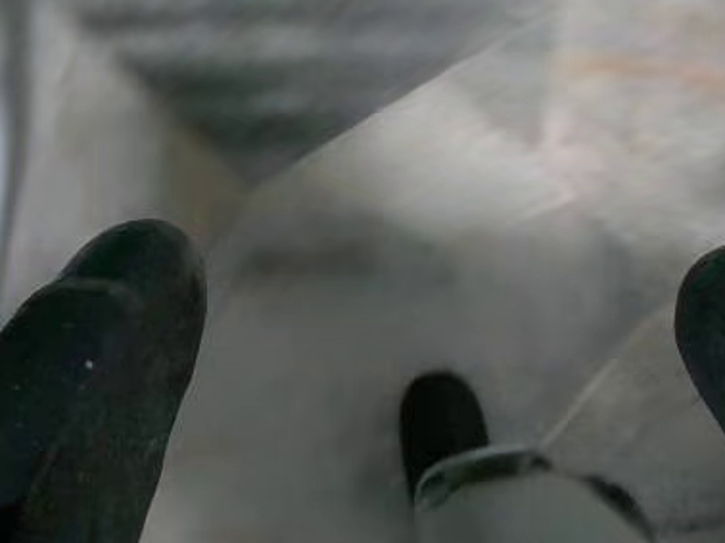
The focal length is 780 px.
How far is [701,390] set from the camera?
0.10 metres

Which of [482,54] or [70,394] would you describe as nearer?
[70,394]

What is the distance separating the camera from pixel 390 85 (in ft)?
2.26

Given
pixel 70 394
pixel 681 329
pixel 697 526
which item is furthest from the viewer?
pixel 697 526

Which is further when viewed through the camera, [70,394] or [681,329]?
[681,329]

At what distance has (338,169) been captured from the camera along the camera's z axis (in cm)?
68.8

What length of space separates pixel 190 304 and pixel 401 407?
582 mm

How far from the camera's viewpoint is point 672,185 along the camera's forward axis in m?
0.66

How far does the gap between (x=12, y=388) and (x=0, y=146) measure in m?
0.74

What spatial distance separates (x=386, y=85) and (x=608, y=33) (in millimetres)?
202

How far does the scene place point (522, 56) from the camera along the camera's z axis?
0.68 metres

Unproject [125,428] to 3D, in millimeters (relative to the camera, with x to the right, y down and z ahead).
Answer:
(-22, 15, 76)

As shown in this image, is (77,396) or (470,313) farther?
(470,313)

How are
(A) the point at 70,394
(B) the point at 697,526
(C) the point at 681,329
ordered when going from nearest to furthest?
1. (A) the point at 70,394
2. (C) the point at 681,329
3. (B) the point at 697,526

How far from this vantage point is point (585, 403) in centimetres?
65.1

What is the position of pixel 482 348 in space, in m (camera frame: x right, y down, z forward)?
(0.102, 0.064, 0.664)

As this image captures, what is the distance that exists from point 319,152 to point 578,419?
31.6cm

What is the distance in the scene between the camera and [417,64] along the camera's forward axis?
68.8 centimetres

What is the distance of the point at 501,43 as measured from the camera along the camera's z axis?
26.80 inches

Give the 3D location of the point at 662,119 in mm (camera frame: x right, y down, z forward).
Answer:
(260, -131, 659)

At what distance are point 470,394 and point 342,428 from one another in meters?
0.11

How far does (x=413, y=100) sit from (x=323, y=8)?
4.94 inches

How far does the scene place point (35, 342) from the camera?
0.07m
